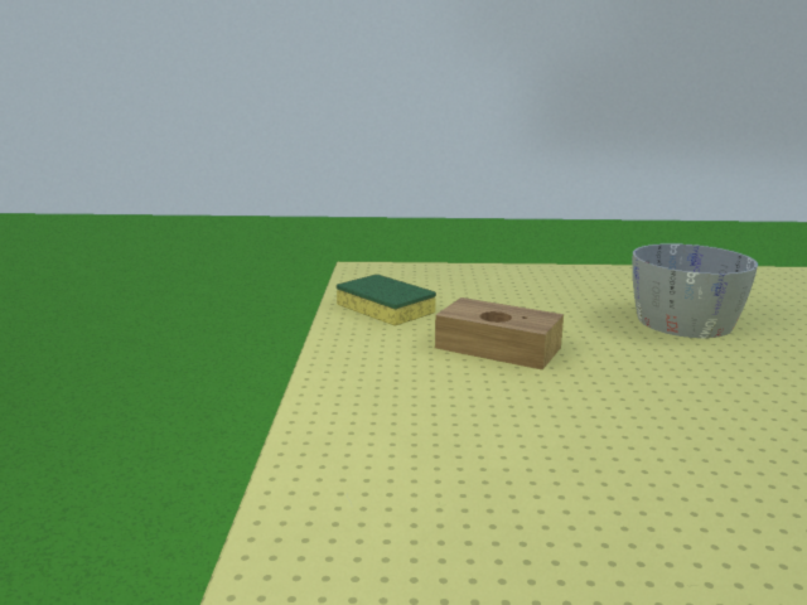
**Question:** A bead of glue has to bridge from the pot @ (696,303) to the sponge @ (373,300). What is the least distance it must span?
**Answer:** 0.21m

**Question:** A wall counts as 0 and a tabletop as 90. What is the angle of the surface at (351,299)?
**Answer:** 1 deg

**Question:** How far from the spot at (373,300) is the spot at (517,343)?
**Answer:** 0.18m

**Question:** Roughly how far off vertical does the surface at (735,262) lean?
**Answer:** 4 deg

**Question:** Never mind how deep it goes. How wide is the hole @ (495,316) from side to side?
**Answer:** 0.03m

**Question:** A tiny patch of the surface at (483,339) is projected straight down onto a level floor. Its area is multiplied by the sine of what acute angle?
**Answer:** 0 deg

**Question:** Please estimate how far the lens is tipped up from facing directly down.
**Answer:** 71 deg

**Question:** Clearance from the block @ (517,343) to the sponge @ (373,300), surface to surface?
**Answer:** 0.05m

